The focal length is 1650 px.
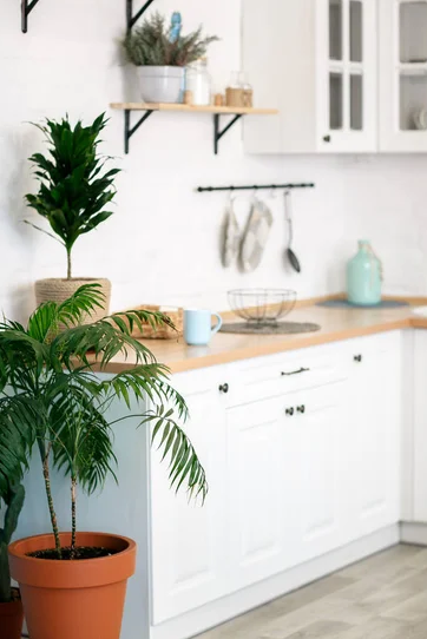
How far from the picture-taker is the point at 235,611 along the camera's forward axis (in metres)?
5.13

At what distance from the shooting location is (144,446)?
14.9ft

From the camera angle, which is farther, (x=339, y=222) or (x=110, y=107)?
(x=339, y=222)

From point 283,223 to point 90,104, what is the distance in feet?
4.80

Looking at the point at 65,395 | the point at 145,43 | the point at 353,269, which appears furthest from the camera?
the point at 353,269

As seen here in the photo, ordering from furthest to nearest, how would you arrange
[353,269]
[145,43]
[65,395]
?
[353,269] → [145,43] → [65,395]

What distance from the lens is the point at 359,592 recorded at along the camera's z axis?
5.40 m

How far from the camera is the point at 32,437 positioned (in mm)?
4177

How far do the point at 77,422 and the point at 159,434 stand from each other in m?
0.44

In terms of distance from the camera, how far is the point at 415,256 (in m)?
6.87

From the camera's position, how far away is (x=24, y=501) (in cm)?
483

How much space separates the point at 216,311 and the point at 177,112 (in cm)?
79

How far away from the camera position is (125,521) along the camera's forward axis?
15.2 ft

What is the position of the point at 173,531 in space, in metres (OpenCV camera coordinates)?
(-0.11, 0.60, 4.69)

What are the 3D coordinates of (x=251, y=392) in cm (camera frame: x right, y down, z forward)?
(12, 22, 507)

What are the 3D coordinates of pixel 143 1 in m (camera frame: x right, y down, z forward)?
(-0.23, -1.06, 5.53)

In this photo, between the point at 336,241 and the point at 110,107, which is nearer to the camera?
the point at 110,107

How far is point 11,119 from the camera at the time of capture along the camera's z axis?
193 inches

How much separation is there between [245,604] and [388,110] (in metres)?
2.18

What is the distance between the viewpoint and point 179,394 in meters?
4.62

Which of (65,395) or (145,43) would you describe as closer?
(65,395)

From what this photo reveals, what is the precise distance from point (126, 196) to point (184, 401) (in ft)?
3.90

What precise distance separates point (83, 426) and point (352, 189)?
2964 mm
